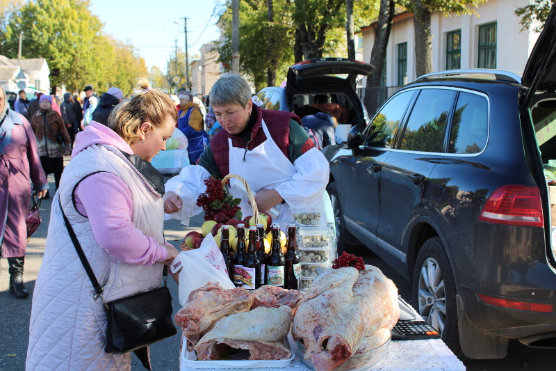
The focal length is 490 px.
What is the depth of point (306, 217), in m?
2.814
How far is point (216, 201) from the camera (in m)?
2.863
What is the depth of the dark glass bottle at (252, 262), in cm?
238.7
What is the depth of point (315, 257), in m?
2.486
